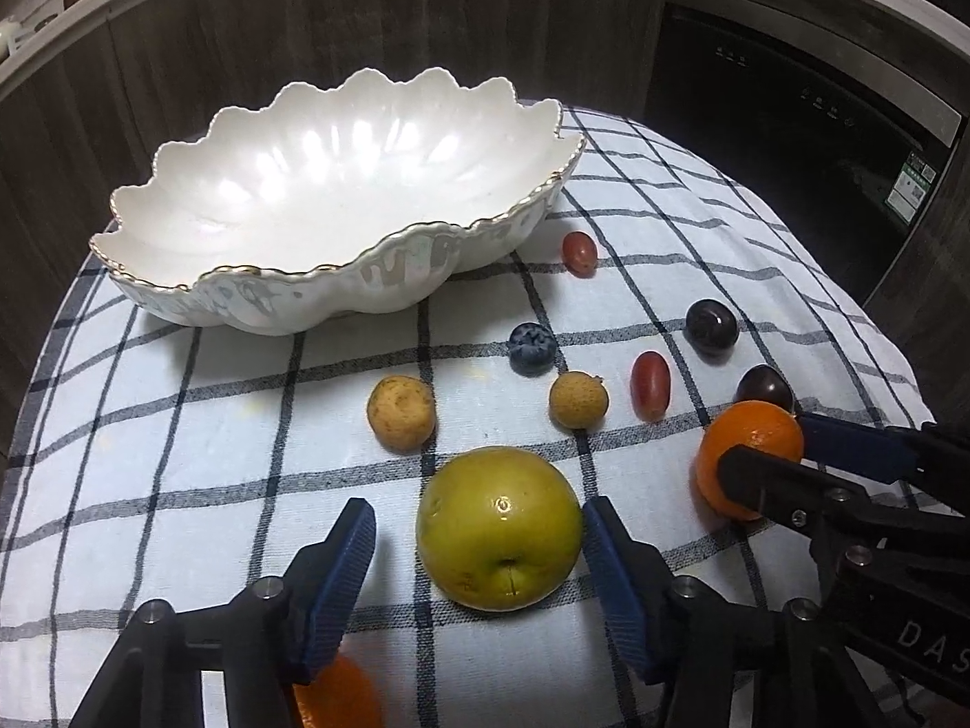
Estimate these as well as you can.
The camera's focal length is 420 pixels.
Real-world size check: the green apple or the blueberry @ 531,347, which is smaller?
the blueberry
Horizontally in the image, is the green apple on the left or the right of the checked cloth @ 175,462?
right
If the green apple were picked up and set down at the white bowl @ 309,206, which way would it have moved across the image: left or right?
left
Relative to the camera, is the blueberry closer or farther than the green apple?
farther
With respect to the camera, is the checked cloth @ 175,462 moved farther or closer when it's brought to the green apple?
closer
